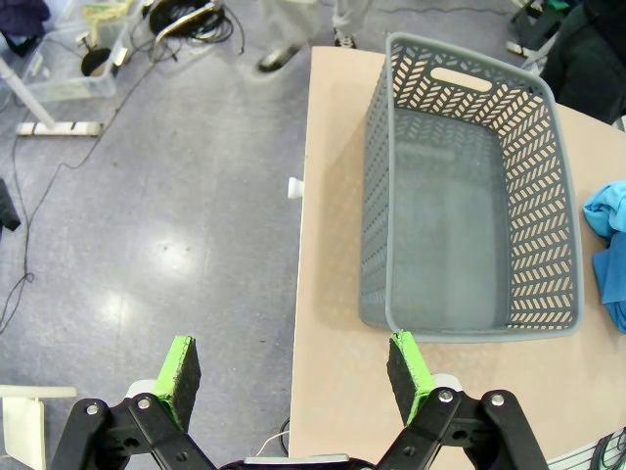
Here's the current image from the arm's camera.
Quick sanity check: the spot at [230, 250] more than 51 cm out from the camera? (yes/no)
Yes
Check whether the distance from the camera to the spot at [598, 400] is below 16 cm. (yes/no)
No
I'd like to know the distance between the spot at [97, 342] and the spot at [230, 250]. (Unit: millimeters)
Around 621 mm, point to point.
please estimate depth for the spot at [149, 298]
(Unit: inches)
About 45.8 in.
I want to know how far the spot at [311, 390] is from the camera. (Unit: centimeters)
About 35.8 cm from the camera.
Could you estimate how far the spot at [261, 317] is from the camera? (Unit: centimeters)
Estimated at 120.0 cm.
